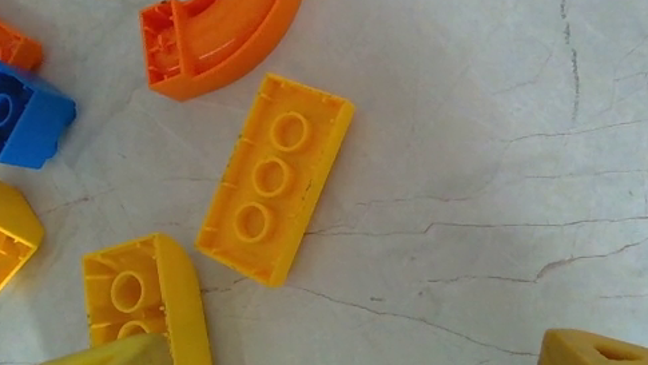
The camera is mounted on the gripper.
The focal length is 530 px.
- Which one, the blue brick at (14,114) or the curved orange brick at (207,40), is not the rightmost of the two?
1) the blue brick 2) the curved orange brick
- 1)
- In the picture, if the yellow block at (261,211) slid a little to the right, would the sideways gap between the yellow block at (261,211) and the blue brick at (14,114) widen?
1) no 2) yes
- 2)
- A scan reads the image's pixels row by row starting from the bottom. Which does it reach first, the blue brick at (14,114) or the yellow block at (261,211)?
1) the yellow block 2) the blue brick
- 1)
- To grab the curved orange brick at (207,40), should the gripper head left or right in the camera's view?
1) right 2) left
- 2)
